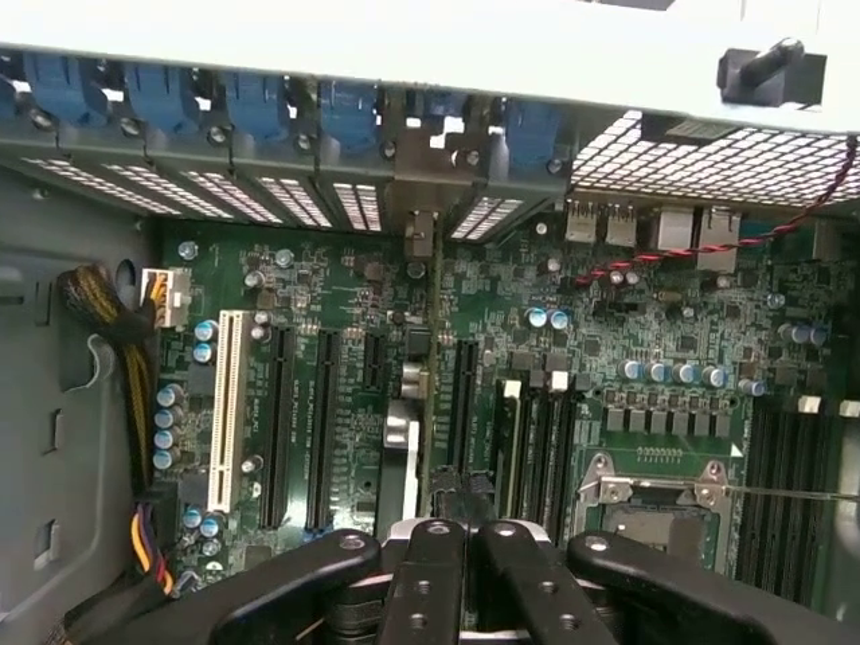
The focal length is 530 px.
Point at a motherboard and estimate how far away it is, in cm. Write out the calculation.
Location: (344, 379)
Edge pixels: (159, 400), (820, 410)
Span in pixels = √((820 − 159)² + (410 − 400)²) = 661 px
Physical span ≈ 28.9 cm
Depth = focal length × physical span / span in pixels = 530 × 28.9 / 661 = 23.2 cm
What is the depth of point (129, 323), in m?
0.173
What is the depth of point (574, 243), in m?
0.240
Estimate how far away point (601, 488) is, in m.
0.242
